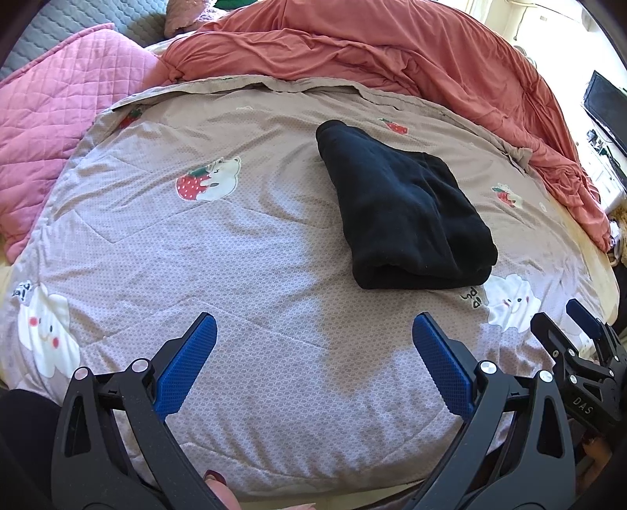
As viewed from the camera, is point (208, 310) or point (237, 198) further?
point (237, 198)

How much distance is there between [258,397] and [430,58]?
2.762ft

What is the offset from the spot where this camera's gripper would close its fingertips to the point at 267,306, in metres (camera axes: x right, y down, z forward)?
(-0.040, 0.014, 0.075)

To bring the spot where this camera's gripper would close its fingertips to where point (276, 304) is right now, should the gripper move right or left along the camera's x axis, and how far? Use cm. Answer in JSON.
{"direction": "left", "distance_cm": 3.2}

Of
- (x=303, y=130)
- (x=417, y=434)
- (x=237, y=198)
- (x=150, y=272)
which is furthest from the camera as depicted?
(x=303, y=130)

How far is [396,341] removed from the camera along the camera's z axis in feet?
0.653

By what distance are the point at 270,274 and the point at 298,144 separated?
0.775 ft

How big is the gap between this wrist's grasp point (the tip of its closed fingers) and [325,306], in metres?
0.083

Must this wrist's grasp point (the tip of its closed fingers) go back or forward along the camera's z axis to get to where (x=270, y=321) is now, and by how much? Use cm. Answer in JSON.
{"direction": "forward", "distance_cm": 6.6}

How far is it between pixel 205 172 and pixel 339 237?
20.7cm

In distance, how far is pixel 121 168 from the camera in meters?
0.282

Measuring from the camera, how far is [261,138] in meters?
0.354

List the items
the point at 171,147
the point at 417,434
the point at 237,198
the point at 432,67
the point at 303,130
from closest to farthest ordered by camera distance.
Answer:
the point at 417,434, the point at 237,198, the point at 171,147, the point at 303,130, the point at 432,67

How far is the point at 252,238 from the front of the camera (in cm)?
24.9

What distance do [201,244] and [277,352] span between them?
0.136m

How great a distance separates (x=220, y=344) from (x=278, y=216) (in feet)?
0.501

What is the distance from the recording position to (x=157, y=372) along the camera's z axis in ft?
0.205

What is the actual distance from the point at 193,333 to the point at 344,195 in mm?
190

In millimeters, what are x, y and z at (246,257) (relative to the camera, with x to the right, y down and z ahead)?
(-66, 7, 233)

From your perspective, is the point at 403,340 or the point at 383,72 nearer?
the point at 403,340

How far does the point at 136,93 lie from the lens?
1.280 feet

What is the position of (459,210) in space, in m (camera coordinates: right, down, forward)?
(0.169, -0.046, 0.240)

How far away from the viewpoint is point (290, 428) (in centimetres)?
14.8

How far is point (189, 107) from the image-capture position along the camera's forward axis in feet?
1.255

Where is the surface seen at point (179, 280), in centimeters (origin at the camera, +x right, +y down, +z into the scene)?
(-12.8, 2.9, 20.5)

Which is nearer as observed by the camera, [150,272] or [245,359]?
[245,359]

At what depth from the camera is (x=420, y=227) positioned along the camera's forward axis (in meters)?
0.211
